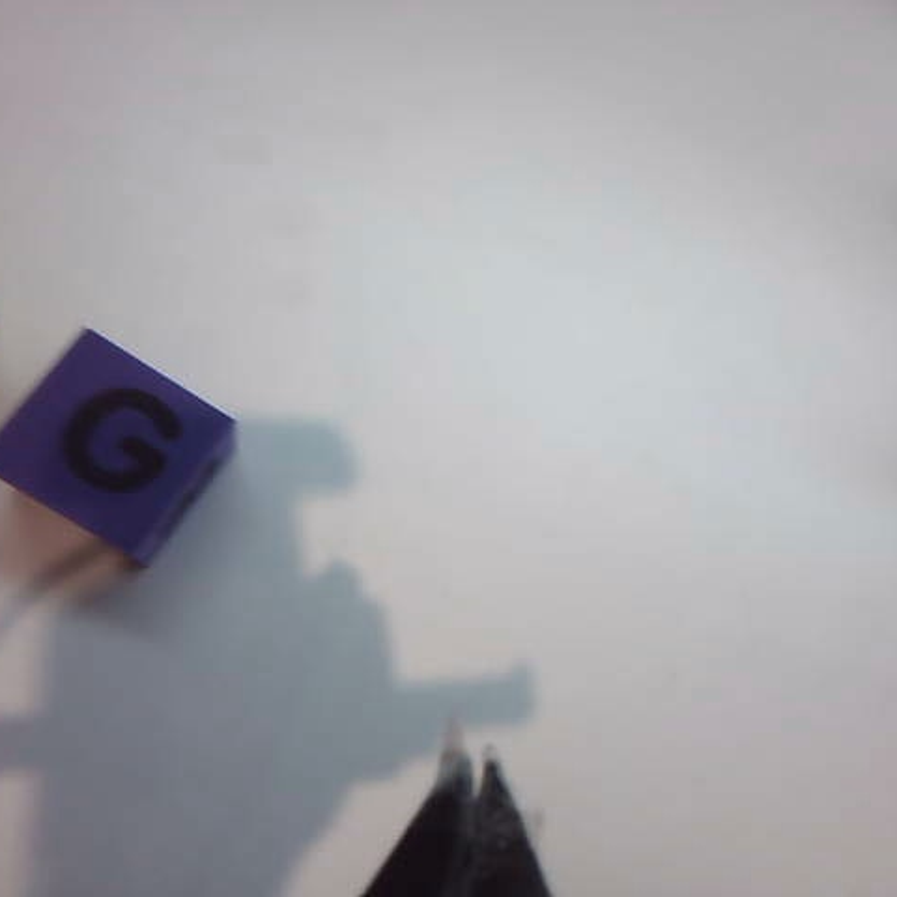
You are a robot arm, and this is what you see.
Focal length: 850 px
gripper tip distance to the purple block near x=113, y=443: 7.9 in
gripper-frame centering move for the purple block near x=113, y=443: 4.9 in left, 2.0 in down
